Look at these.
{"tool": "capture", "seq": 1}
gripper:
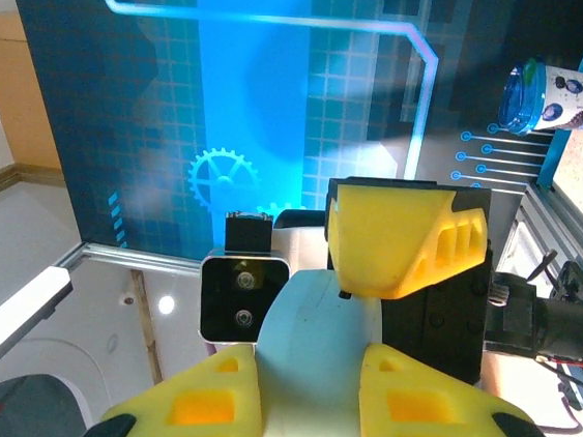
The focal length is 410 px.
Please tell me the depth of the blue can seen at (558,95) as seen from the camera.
Roughly 47 cm.
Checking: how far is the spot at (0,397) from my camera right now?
Around 242 cm.
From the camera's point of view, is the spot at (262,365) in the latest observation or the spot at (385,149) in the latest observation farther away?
The farther one is the spot at (385,149) in the latest observation.
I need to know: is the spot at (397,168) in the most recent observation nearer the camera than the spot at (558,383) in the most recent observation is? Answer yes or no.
No.
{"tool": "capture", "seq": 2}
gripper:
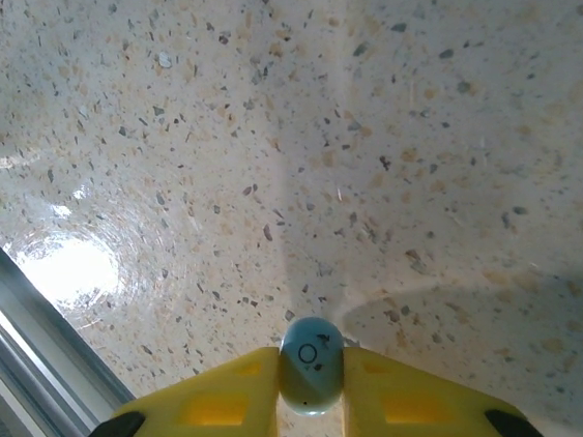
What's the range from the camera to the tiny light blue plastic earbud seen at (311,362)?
9 cm, roughly.
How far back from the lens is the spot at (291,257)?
The spot at (291,257) sits about 10 cm away.
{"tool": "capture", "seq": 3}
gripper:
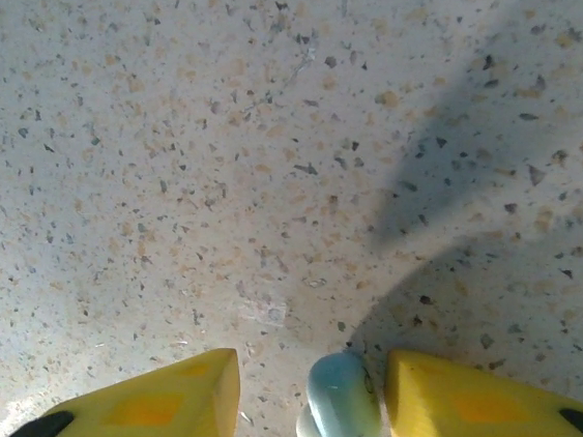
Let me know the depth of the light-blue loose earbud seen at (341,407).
9 cm from the camera.
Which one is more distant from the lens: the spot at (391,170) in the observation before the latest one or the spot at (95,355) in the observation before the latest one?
It's the spot at (95,355) in the observation before the latest one.
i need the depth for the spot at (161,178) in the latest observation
Somewhere near 11 cm.
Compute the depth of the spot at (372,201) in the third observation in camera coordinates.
Somewhere near 8 cm.
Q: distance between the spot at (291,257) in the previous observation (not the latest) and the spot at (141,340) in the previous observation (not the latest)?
About 8 cm, straight-line.
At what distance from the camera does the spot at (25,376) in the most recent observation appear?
Approximately 17 cm.
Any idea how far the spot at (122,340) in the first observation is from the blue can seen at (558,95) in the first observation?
That's roughly 358 cm.
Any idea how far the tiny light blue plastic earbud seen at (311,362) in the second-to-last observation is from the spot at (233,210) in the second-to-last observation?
Somewhere around 4 cm.
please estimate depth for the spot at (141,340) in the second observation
About 15 cm.
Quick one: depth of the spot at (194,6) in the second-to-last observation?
Somewhere near 10 cm.
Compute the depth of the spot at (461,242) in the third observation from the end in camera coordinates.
Roughly 11 cm.
